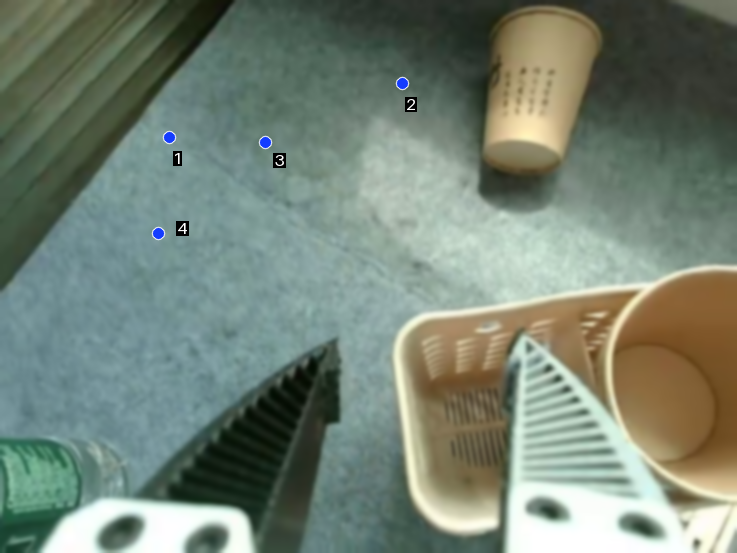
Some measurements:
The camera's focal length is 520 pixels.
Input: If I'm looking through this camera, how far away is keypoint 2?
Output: 16.5 inches.
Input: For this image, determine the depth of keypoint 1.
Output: 17.2 inches.
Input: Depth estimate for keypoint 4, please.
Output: 16.2 inches.
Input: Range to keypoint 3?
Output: 16.6 inches.
